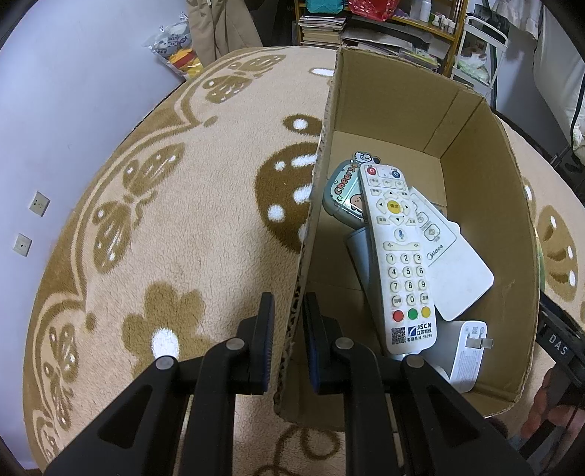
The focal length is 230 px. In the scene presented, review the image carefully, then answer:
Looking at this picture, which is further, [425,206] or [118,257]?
[118,257]

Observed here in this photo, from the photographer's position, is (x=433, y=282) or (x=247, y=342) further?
(x=433, y=282)

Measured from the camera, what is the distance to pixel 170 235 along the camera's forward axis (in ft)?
0.70

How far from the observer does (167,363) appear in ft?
0.20

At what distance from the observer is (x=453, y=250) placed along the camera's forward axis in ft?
0.45

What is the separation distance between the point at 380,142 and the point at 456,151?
0.09m

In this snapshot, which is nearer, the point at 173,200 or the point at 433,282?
the point at 433,282

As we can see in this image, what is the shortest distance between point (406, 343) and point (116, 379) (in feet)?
0.90

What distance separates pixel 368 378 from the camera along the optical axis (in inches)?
2.28

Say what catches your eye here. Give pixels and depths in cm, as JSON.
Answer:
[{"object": "white JSCN remote", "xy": [399, 257], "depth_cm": 14.2}, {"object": "teal cartoon case", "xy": [343, 193], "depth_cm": 18.1}, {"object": "white Midea remote", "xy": [452, 268], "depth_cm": 13.4}, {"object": "white charger plug", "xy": [467, 351], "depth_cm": 10.5}, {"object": "cardboard box", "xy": [321, 153], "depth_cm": 9.8}]

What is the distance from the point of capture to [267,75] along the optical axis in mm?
316

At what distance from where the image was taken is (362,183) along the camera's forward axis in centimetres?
16.9

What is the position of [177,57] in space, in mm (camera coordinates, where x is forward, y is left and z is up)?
(699, 509, 814)

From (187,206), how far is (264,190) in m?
0.08

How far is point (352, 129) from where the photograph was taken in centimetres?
22.9

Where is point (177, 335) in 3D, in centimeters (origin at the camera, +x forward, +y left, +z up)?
(17.5, 10.3, -8.7)

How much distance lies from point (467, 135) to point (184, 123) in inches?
14.27

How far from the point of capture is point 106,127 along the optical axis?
2.262 ft
